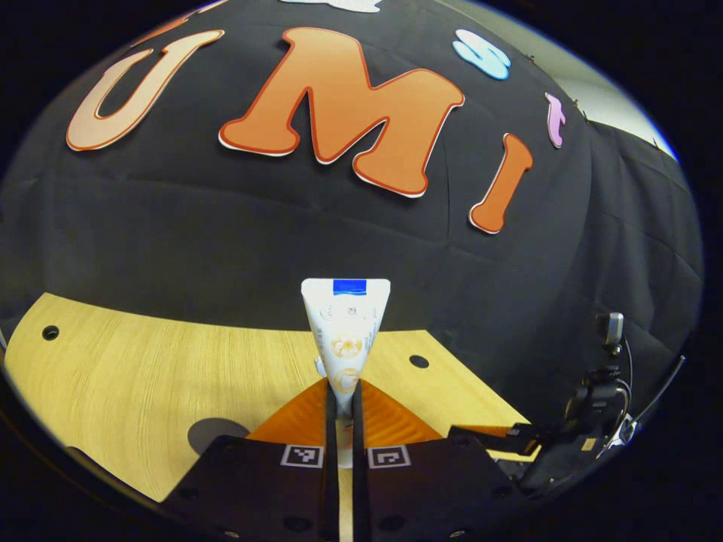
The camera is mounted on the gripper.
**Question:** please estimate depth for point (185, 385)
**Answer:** 28 cm.

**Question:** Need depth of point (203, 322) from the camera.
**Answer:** 44 cm.

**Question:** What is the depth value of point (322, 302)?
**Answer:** 11 cm.

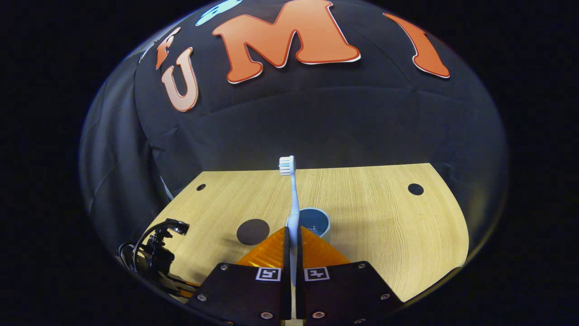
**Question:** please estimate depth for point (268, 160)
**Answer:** 56 cm.

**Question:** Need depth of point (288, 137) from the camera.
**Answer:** 45 cm.

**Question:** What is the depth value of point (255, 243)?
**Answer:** 31 cm.

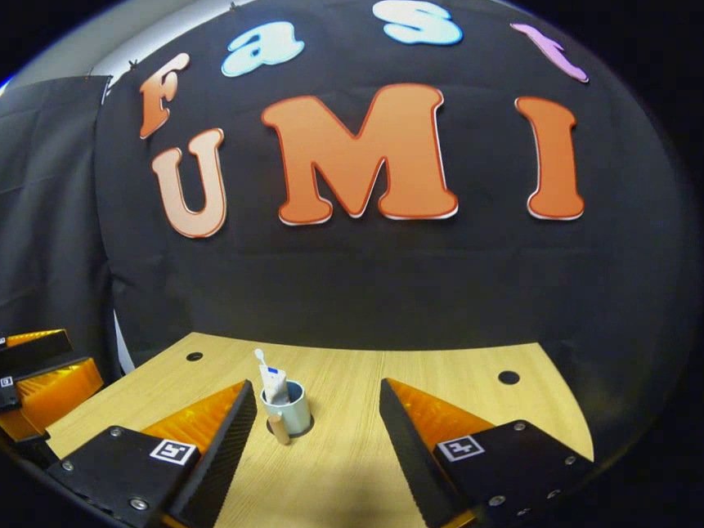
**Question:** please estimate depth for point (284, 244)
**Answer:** 55 cm.

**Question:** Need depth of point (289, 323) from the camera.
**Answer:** 64 cm.

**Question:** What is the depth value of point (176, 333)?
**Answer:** 73 cm.

